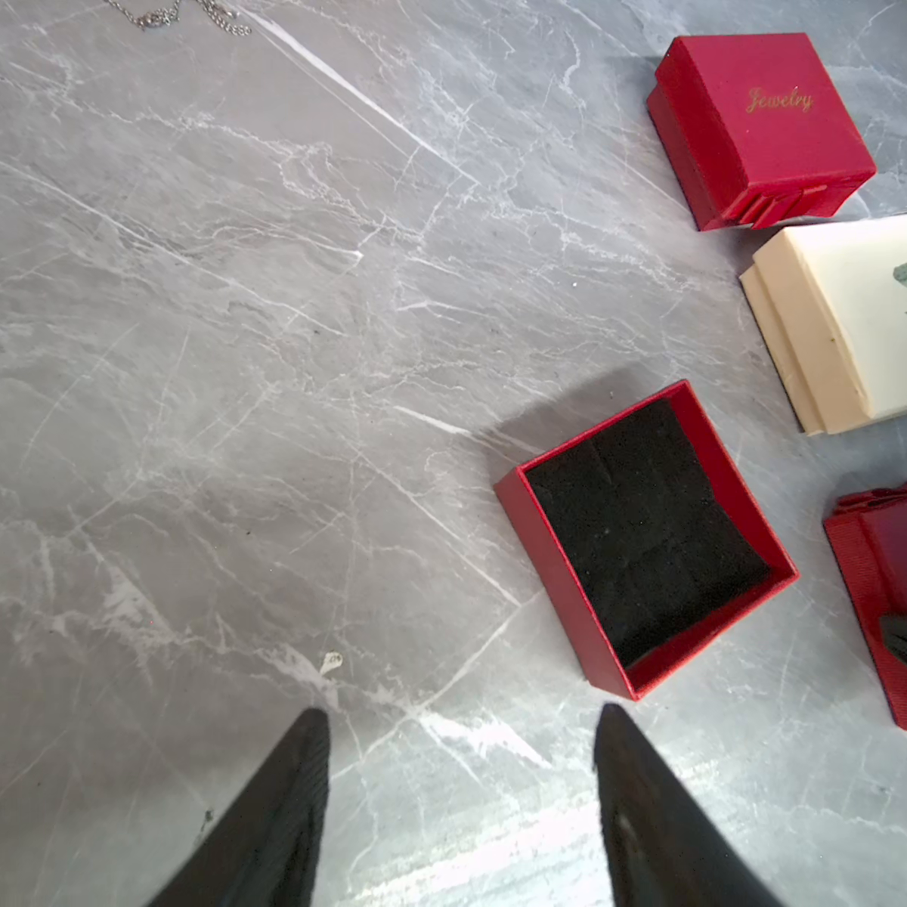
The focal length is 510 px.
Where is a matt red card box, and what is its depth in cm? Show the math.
Location: (650, 543)
Edge pixels: (551, 598), (745, 486)
Apparent size = sqrt((745 - 551)**2 + (598 - 486)**2) = 224 px
True size ~ 9.1 cm
Distance = focal length * true size / apparent size = 510 * 9.1 / 224 = 20.7 cm
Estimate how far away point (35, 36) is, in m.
0.214
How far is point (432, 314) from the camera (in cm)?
22.0
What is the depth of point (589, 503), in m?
0.204
